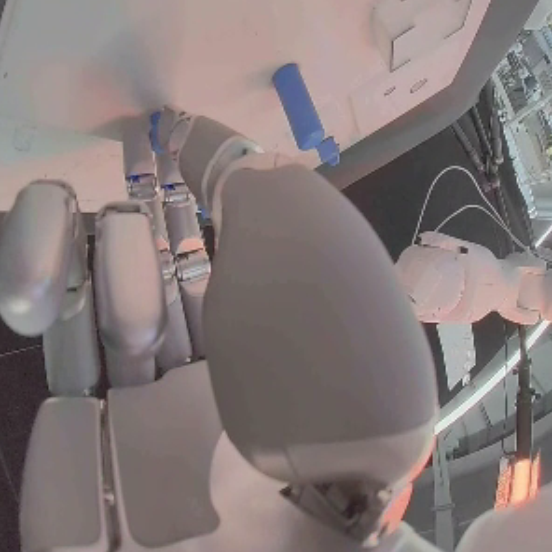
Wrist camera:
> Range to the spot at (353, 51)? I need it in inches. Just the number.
5.5
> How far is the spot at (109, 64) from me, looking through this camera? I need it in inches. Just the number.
2.9
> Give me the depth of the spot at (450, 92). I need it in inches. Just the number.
12.4
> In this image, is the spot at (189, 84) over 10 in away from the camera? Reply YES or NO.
NO.
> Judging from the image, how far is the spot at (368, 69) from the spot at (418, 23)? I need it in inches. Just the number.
2.5
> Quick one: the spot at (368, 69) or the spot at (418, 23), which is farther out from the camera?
spot at (368, 69)
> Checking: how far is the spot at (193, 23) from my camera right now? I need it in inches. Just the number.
3.1
